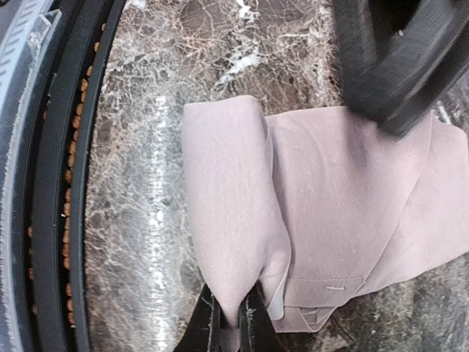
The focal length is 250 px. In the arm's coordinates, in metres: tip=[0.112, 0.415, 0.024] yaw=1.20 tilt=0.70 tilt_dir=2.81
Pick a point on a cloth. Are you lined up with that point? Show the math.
Cloth: pixel (308, 198)
Going straight down, the gripper lands at: (229, 296)
Offset right in the picture ~ 0.036 m
Offset up in the picture ~ 0.044 m
Picture right, in the arm's axes = (cos(yaw), sin(yaw)) = (cos(1.20), sin(1.20)) = (0.362, 0.932)
Picture up, in the arm's axes = (-sin(yaw), cos(yaw)) = (-0.932, 0.362)
Move = offset right * picture right + offset up * picture up = 0.036 * (0.362, 0.932) + 0.044 * (-0.932, 0.362) = (-0.028, 0.049) m
Target = tip + move = (0.112, 0.415) + (-0.028, 0.049) = (0.084, 0.464) m
Distance to move = sqrt((-0.028)**2 + 0.049**2) = 0.056 m
Lined up (within 0.02 m)? 0.056 >= 0.02, so no
